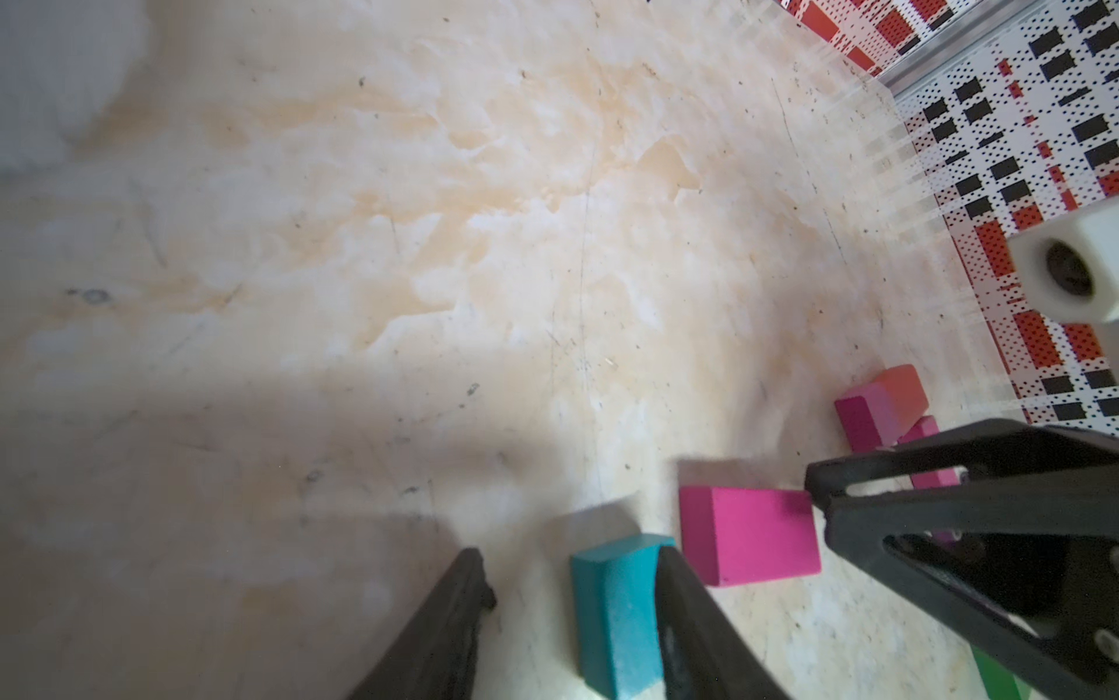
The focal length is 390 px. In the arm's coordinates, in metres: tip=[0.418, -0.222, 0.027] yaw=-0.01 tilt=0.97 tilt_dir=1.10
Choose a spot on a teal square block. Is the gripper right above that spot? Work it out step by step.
Teal square block: at (611, 612)
Spot straight below the gripper: (533, 561)
Gap right in the picture ≈ 0.015 m
Gap up in the picture ≈ -0.011 m
Picture right, in the arm's axes = (cos(yaw), sin(yaw)) = (cos(-0.01), sin(-0.01)) = (1.000, -0.010)
Picture up, in the arm's axes = (-sin(yaw), cos(yaw)) = (0.010, 1.000)
Move = gap right * picture right + gap up * picture up = 0.015 * (1.000, -0.010) + (-0.011) * (0.010, 1.000) = (0.015, -0.011) m
Target = tip + move = (0.418, -0.222) + (0.015, -0.011) = (0.433, -0.233) m
Length of the move = sqrt(0.015^2 + (-0.011)^2) = 0.019 m
Lined up (within 0.02 m)? 0.019 < 0.02, so yes
